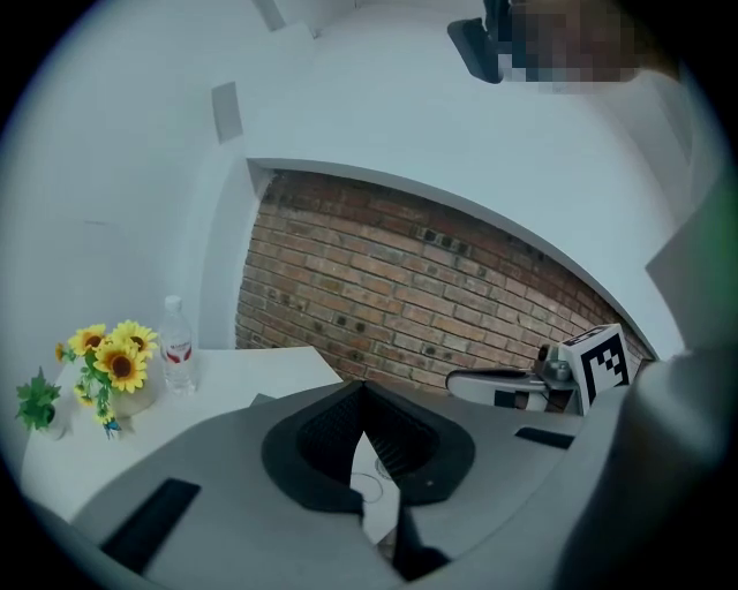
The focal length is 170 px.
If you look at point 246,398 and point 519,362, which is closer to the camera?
point 246,398

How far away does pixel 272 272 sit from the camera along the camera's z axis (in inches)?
26.97

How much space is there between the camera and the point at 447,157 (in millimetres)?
426

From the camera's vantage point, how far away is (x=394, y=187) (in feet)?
1.765

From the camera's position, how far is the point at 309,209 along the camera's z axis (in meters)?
0.643

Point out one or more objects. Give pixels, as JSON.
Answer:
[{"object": "clear bottle", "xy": [174, 346]}]

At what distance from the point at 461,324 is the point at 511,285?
269 mm

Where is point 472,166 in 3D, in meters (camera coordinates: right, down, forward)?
(0.331, -0.400, 0.419)

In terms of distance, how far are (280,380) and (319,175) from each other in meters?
0.764

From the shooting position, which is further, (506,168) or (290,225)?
(290,225)

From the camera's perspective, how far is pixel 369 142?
1.467ft

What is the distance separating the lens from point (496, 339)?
2.007ft

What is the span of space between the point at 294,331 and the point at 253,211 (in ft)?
1.844

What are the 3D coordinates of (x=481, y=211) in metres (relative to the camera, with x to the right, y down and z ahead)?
(0.375, -0.270, 0.472)

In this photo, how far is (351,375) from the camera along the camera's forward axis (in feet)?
2.263

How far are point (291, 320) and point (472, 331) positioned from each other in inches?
29.16

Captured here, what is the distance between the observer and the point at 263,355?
1.691 feet
